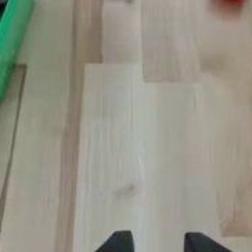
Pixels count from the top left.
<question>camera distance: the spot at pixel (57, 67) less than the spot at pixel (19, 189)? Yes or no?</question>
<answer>no</answer>
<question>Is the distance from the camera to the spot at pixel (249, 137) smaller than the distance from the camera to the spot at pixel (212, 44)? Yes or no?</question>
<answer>yes</answer>
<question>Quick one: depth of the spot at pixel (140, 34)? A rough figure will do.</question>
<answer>37cm</answer>
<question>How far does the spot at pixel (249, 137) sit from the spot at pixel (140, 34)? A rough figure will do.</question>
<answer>13cm</answer>
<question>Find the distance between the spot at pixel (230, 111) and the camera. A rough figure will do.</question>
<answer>32cm</answer>
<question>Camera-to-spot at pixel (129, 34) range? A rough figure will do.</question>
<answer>37cm</answer>
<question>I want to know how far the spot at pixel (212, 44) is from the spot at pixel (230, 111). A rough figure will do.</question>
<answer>7cm</answer>
